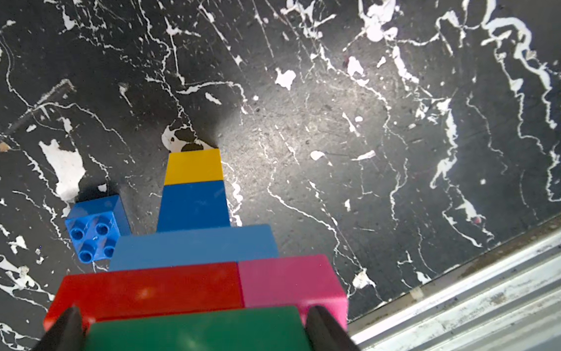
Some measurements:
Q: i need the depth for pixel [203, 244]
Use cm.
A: 12.6cm
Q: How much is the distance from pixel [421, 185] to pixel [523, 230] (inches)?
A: 3.4in
